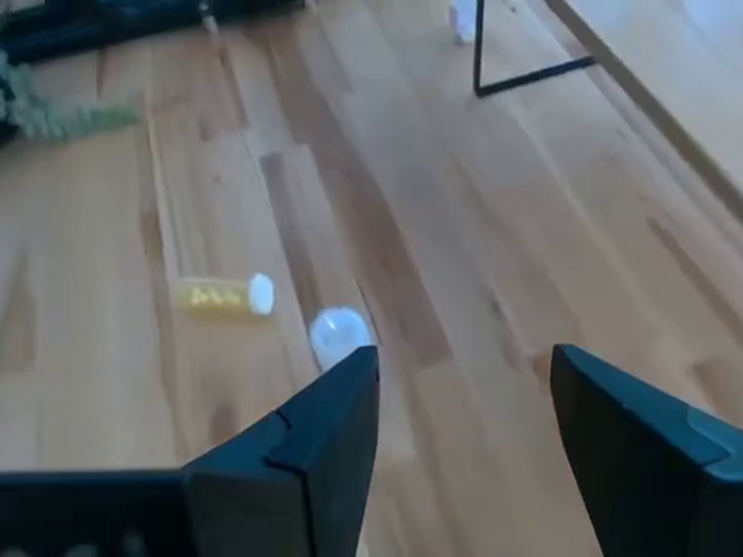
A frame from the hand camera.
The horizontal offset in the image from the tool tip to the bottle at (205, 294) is 171 mm left.
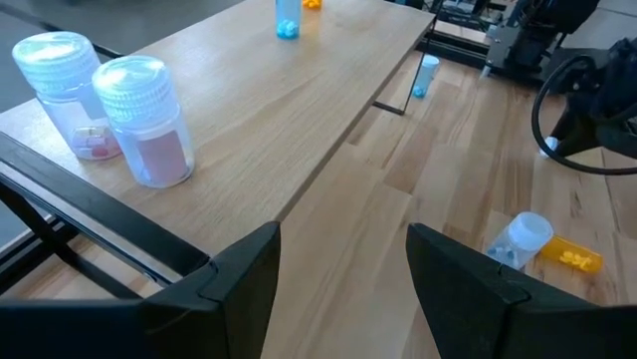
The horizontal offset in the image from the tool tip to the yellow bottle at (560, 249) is 238 mm right.
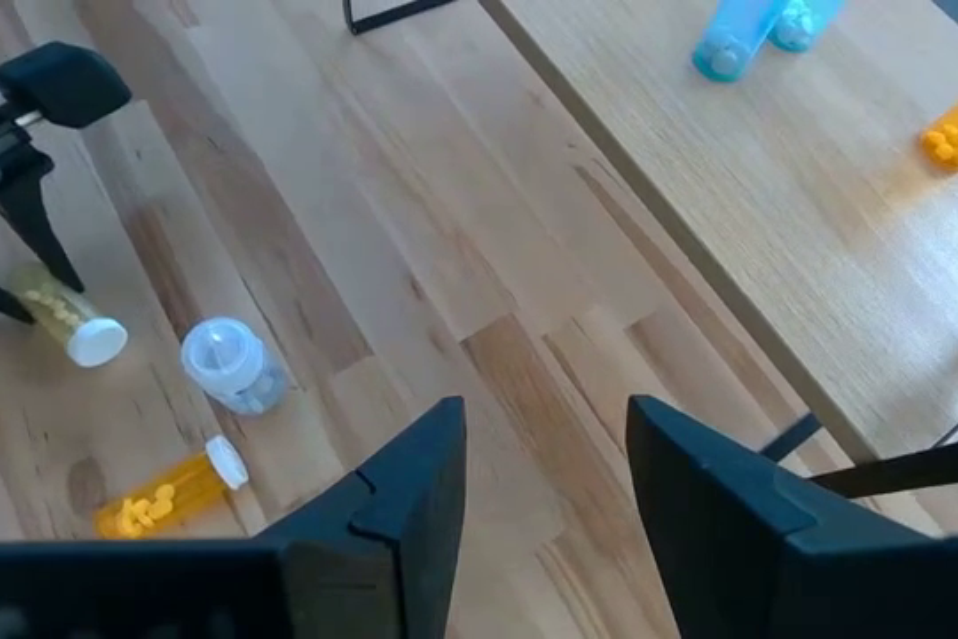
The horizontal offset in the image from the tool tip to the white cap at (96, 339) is 222 mm left.
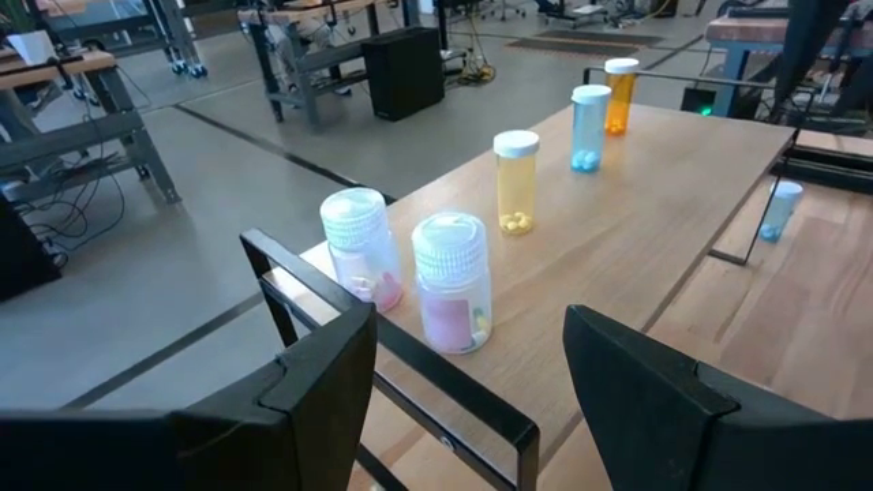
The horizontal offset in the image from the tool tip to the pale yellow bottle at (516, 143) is 35 mm right.
